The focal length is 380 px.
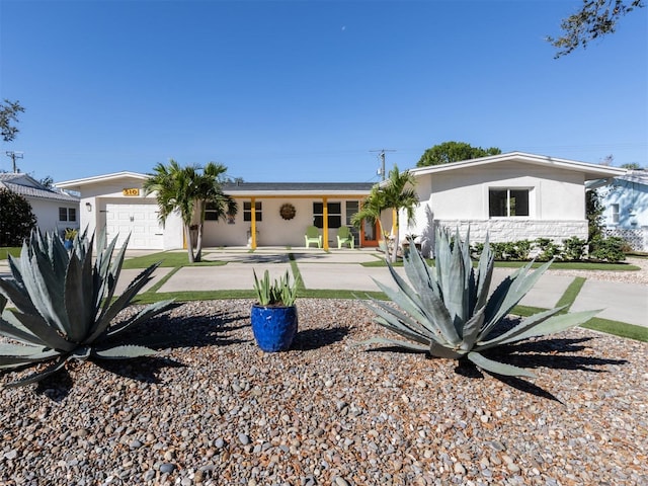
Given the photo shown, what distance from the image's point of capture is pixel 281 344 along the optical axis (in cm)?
342

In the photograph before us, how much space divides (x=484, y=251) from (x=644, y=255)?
54.1 feet

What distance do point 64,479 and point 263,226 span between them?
57.9 ft

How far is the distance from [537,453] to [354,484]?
43.8 inches

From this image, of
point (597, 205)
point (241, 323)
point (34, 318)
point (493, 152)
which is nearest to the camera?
point (34, 318)

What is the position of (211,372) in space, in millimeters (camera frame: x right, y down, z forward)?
(-902, 1032, 3000)

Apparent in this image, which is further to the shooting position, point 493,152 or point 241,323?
point 493,152

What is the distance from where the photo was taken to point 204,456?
7.09 ft

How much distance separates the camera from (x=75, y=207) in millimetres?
26516

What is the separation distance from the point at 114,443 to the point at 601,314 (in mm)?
5880

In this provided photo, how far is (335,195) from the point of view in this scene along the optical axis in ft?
55.9

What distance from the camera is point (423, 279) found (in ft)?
10.8

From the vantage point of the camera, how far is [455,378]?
9.50ft

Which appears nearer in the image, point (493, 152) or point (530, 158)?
point (530, 158)

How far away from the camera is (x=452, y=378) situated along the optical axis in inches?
114

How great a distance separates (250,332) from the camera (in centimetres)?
401

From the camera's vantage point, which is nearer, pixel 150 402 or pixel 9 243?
pixel 150 402

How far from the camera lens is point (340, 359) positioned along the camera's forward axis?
328 centimetres

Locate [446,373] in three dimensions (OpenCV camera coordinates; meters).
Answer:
(0.96, 1.03, 2.97)

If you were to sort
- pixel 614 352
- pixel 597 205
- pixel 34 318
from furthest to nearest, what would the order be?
1. pixel 597 205
2. pixel 614 352
3. pixel 34 318

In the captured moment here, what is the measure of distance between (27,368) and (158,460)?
1.62 metres

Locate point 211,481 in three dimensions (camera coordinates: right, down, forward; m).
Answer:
(-0.60, 1.26, 1.98)

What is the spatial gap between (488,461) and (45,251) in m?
3.55
